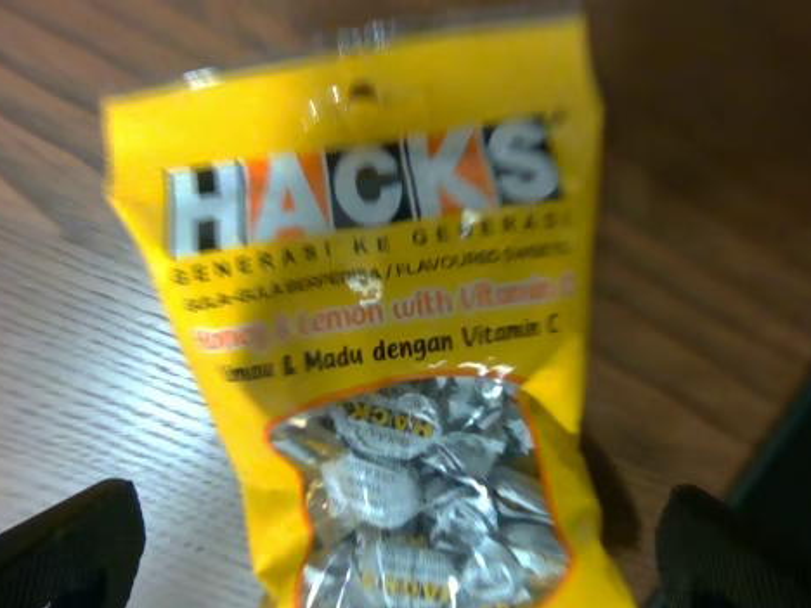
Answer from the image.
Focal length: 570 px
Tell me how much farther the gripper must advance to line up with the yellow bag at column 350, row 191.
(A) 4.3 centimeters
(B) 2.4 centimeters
(A)
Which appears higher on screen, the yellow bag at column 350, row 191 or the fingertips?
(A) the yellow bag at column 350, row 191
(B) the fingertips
(A)
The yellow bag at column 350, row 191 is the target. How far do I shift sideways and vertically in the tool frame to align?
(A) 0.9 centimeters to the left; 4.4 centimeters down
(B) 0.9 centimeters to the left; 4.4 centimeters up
(B)
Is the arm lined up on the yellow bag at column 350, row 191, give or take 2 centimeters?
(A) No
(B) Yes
(A)
